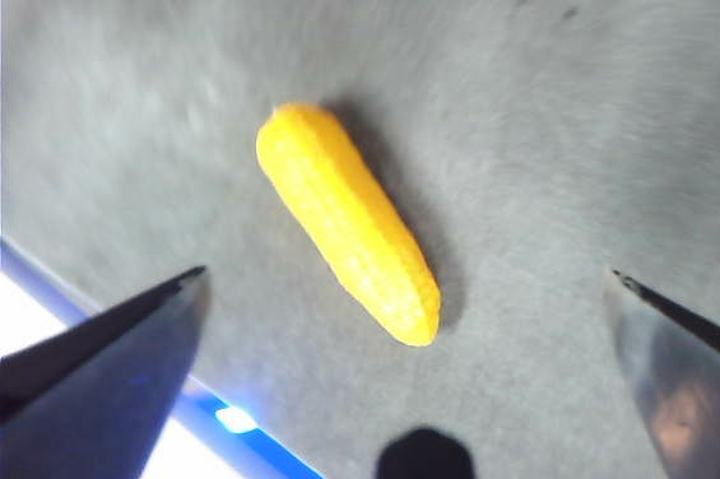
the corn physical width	40 millimetres
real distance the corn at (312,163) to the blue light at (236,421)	151 millimetres
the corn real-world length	134 millimetres
